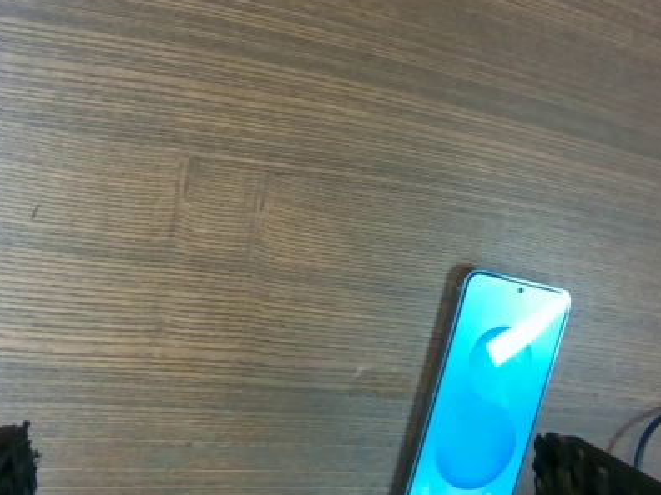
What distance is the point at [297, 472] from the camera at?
27.6cm

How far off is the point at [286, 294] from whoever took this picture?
26.5cm

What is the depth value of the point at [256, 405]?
26.5cm

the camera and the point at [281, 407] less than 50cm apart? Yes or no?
yes

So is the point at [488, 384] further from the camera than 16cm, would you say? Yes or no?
yes

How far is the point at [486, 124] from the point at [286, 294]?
13.9cm

